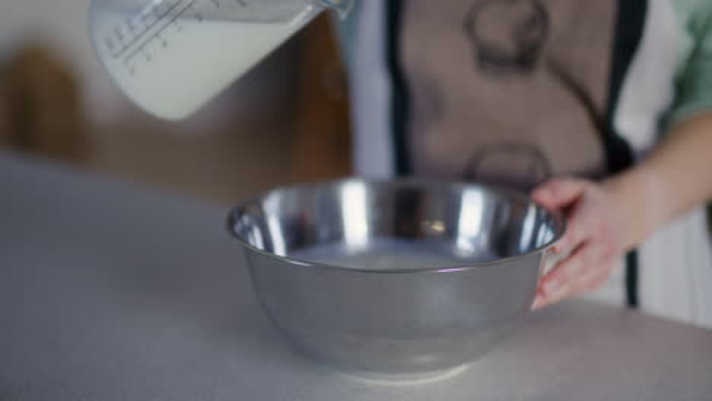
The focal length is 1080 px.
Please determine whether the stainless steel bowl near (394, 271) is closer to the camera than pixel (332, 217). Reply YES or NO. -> YES
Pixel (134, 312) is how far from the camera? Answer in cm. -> roughly 94.2 centimetres
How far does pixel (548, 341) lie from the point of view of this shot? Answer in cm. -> roughly 89.1 centimetres
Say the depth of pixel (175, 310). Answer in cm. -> roughly 94.7 centimetres
